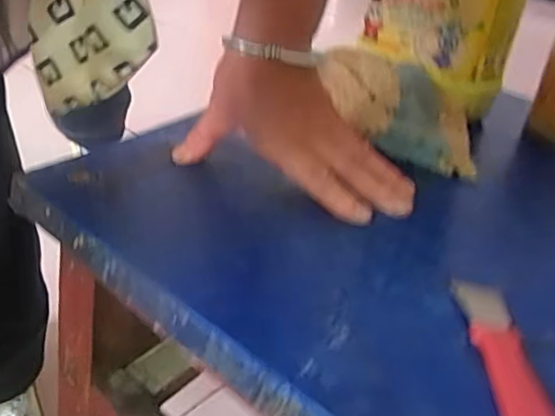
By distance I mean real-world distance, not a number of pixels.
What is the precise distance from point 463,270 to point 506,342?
0.215 ft

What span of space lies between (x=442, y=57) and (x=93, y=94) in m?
0.394

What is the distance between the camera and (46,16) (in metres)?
0.262

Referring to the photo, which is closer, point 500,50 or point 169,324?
point 169,324

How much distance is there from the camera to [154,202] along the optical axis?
0.426 m

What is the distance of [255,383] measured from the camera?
0.322 m

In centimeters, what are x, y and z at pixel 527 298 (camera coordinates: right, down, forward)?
(13.8, 4.8, 41.0)

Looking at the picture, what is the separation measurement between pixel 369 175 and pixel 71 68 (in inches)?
9.62

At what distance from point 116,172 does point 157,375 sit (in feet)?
0.539

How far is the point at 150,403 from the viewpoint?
47.8 cm

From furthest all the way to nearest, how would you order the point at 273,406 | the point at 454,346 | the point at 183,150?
1. the point at 183,150
2. the point at 454,346
3. the point at 273,406

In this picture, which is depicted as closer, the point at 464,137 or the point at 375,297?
the point at 375,297

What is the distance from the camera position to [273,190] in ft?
1.516

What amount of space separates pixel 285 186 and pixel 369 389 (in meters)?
0.176

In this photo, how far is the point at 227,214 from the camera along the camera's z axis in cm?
42.9

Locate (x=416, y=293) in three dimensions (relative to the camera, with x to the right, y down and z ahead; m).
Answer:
(0.075, 0.046, 0.395)

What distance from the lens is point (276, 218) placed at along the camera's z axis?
438mm

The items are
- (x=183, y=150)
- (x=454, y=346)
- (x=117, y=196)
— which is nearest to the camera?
(x=454, y=346)

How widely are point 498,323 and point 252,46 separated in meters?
0.224

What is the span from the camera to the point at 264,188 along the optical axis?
1.517 feet

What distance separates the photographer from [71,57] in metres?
0.276

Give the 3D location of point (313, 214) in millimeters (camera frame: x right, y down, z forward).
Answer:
(22, 3, 448)

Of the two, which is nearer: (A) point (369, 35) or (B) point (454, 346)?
(B) point (454, 346)
